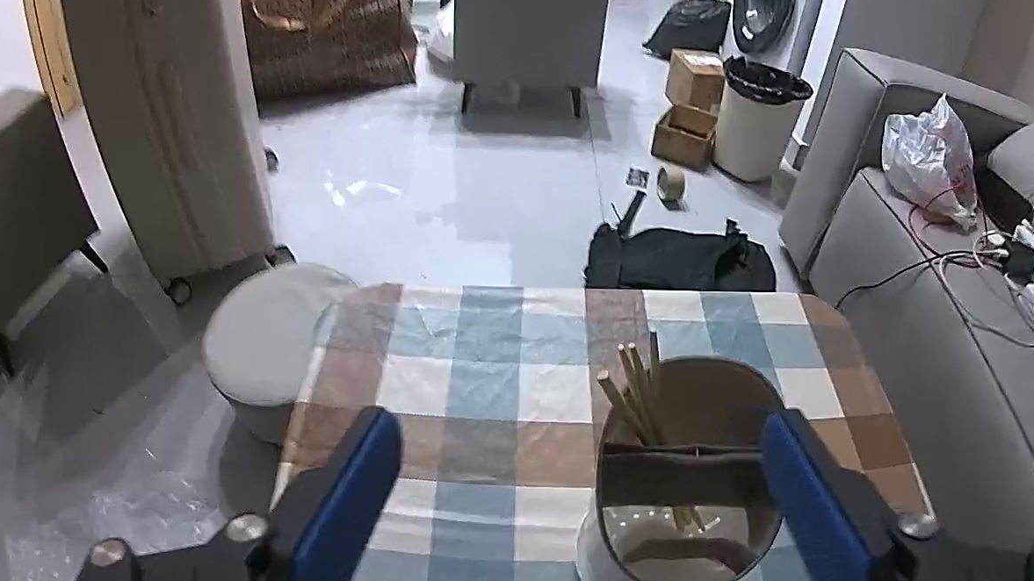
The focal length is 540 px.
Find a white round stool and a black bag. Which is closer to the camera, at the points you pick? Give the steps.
White round stool: at (260, 332), depth ≈ 68.6 cm
Black bag: at (660, 256), depth ≈ 106.3 cm
Comparison: 68.6 < 106.3
Closer to the camera: white round stool
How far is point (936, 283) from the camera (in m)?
0.69
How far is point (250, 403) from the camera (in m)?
0.61
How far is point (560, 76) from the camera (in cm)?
152.7
